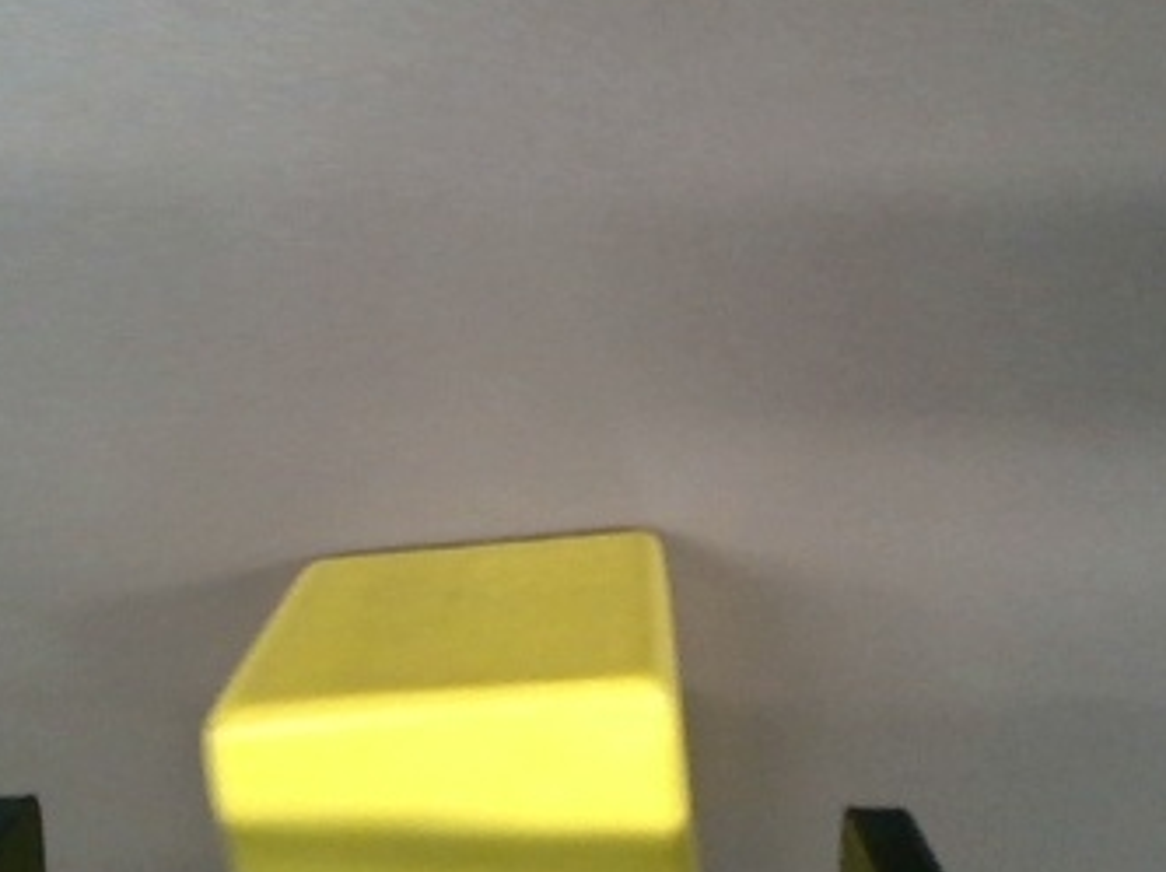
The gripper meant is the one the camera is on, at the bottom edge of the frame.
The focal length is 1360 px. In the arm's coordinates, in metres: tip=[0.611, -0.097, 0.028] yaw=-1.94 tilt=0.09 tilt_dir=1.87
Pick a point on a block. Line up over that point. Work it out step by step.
Block: at (467, 870)
Where the gripper would land: (455, 841)
Gap right in the picture ≈ 0.004 m
Gap up in the picture ≈ 0.007 m (as if seen from straight overhead; perspective puts the point's pixel below the landing spot)
Picture right, in the arm's axes = (cos(yaw), sin(yaw)) = (cos(-1.94), sin(-1.94)) = (-0.361, -0.933)
Picture up, in the arm's axes = (-sin(yaw), cos(yaw)) = (0.933, -0.361)
Move = gap right × picture right + gap up × picture up = 0.004 × (-0.361, -0.933) + 0.007 × (0.933, -0.361) = (0.005, -0.006) m
Goal = tip + move = (0.611, -0.097) + (0.005, -0.006) = (0.616, -0.103) m
Distance to move = √(0.005² + (-0.006)²) = 0.008 m
Lined up to begin with (within 0.02 m)? 0.008 < 0.02, so yes
